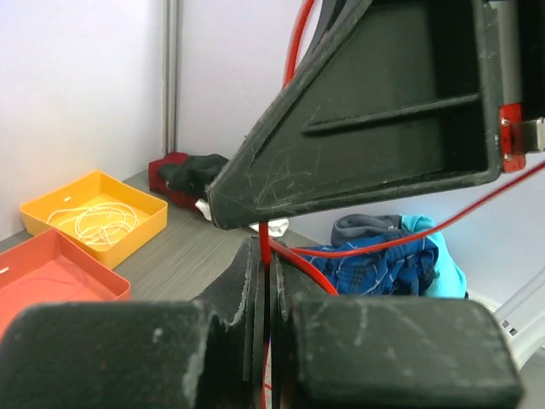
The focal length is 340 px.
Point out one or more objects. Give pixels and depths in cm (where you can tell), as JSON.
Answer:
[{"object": "coiled white cable", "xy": [94, 221]}, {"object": "orange tray", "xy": [98, 281], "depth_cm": 57.4}, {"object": "blue plaid cloth", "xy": [383, 260], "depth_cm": 59.0}, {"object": "red cable", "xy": [267, 243]}, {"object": "yellow tray", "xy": [136, 234], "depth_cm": 63.5}]

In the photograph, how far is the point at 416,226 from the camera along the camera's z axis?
646 mm

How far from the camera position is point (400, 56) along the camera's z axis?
101 mm

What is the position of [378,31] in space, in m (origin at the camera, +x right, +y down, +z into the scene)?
(0.032, -0.052, 0.100)

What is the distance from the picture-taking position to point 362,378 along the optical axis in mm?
30

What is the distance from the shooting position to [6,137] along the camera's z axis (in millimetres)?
552

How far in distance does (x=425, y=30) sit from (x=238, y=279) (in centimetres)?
9.4

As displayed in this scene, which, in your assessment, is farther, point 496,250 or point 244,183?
point 496,250

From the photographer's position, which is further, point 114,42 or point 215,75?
point 215,75

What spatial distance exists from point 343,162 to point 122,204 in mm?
744

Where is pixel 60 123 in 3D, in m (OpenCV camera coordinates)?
(-0.402, -0.157, 0.626)

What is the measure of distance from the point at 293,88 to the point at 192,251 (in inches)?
24.59

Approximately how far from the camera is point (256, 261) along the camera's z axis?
11.1 cm

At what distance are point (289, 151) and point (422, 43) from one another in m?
0.05

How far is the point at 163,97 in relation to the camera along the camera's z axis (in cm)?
83.4

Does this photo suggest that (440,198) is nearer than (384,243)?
No

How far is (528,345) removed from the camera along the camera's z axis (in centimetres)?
36.9

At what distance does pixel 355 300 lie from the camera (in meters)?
0.04
